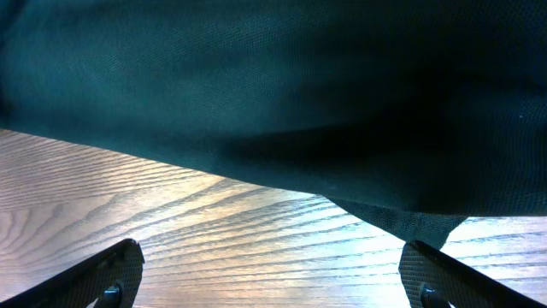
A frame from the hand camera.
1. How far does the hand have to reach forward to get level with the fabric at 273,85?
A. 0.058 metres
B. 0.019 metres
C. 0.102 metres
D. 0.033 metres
A
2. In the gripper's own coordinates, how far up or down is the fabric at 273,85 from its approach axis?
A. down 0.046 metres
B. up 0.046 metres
B
